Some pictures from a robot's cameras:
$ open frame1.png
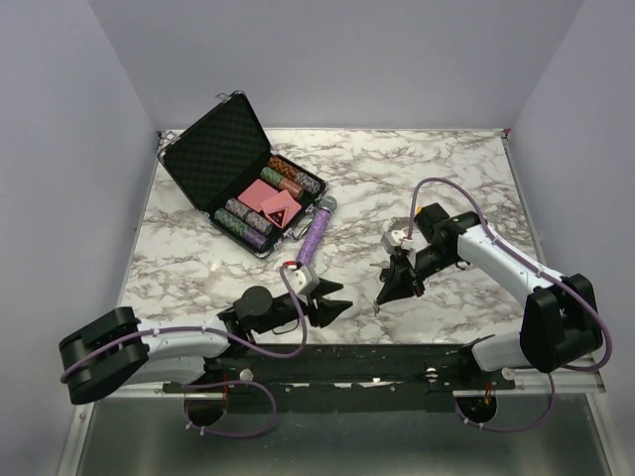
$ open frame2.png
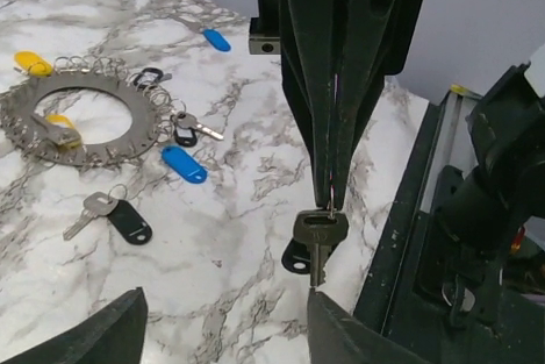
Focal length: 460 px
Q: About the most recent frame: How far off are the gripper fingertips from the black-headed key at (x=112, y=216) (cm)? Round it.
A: 22 cm
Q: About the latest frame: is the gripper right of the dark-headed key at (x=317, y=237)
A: no
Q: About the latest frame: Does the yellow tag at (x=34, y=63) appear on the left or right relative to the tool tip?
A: left
